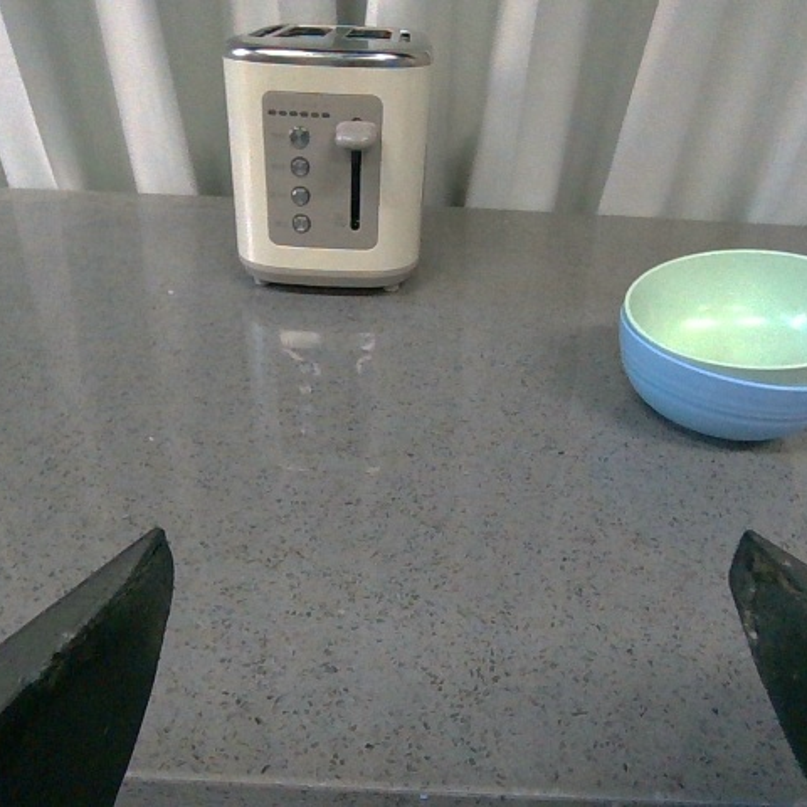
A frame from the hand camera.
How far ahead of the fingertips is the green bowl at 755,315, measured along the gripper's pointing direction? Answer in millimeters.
326 mm
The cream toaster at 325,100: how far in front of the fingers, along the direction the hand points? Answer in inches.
16.7 in
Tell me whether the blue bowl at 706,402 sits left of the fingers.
No
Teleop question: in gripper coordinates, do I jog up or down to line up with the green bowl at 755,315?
Down
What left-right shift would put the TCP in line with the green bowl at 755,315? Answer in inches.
9.1 in to the right
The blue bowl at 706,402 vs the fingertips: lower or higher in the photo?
Higher
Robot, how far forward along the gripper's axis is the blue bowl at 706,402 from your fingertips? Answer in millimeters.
230 mm
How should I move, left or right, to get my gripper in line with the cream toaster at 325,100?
Left
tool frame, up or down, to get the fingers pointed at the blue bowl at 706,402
Down
